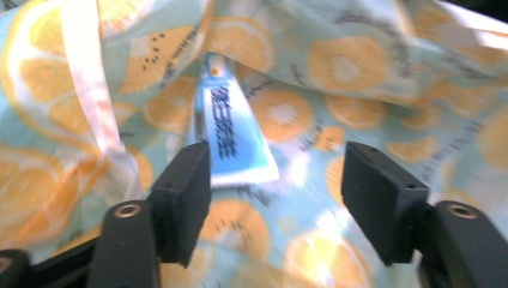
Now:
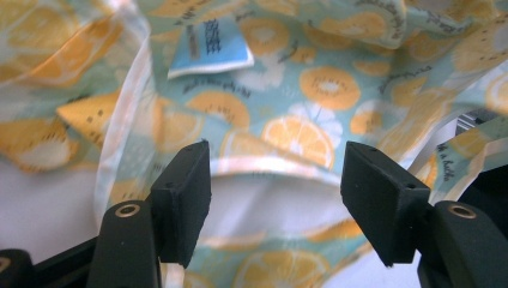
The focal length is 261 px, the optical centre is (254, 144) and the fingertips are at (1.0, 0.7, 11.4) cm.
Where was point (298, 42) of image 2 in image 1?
[323, 122]
